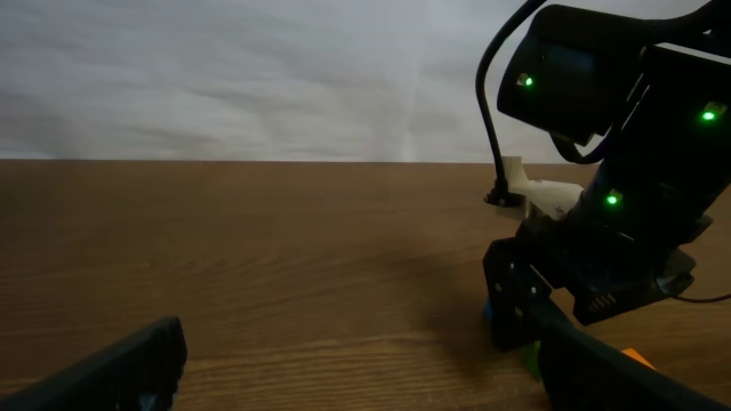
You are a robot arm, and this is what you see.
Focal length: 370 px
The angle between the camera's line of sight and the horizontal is 29 deg.
